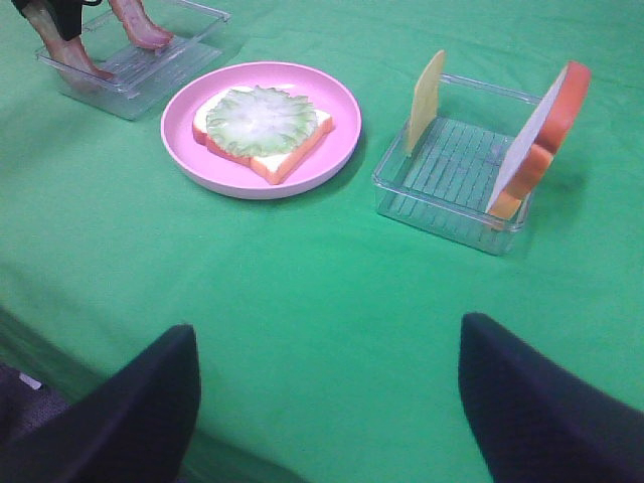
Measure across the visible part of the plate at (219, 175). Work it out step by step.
Real span ≈ 20.0 cm
Opposite edges: (161, 130), (359, 130)
Span in the image = 359 - 161 = 198 px
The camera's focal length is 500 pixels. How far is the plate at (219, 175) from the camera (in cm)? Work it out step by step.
Distance from the camera = focal length * real span / span in the image = 500 * 20.0 / 198 = 50.5 cm
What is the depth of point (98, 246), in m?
0.444
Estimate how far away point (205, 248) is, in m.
0.443
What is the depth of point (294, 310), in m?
0.403
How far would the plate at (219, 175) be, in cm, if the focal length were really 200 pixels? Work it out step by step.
Distance from the camera = focal length * real span / span in the image = 200 * 20.0 / 198 = 20.2 cm
